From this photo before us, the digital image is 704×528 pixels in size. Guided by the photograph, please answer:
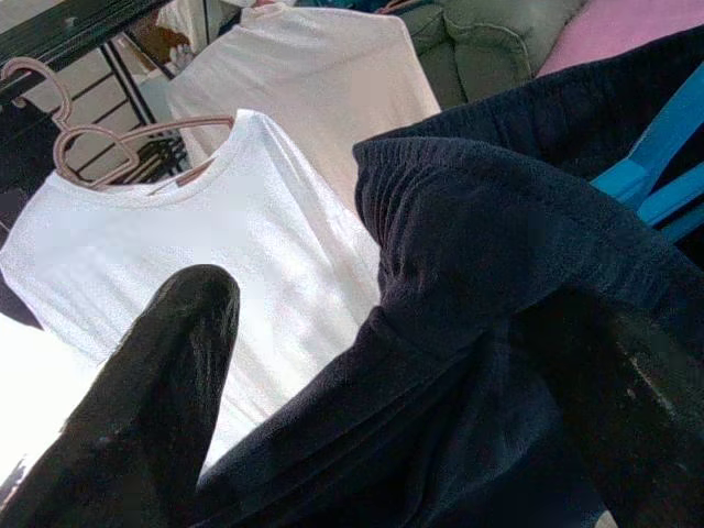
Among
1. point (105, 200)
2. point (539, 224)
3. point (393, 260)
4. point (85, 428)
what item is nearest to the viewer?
point (85, 428)

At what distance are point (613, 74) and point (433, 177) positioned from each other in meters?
0.107

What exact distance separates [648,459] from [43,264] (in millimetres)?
622

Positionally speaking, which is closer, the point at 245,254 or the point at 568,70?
the point at 568,70

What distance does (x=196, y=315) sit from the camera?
7.9 centimetres

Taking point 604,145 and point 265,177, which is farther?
point 265,177

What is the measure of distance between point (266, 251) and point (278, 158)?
0.119 m

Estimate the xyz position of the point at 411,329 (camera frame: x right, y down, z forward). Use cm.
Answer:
(1.1, 1.3, 8.7)

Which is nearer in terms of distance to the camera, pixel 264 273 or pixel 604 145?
pixel 604 145

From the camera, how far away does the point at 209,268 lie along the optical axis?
0.095 meters

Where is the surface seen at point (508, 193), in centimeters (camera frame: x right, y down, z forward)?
(2.9, -1.3, 8.2)

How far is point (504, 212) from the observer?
0.267ft

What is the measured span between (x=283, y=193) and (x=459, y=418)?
47.2 cm

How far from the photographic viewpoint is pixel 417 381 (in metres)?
0.089

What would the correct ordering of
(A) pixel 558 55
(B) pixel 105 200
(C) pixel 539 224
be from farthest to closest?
(A) pixel 558 55, (B) pixel 105 200, (C) pixel 539 224

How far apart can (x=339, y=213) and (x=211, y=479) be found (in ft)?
1.644

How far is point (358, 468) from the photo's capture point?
9.9cm

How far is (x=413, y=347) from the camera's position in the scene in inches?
3.45

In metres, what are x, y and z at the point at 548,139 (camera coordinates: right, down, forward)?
(0.070, -0.046, 0.159)

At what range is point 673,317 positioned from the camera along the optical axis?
90 millimetres

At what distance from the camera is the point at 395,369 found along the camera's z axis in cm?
8.9

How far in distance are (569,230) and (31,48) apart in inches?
23.36

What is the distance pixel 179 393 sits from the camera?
0.070 m
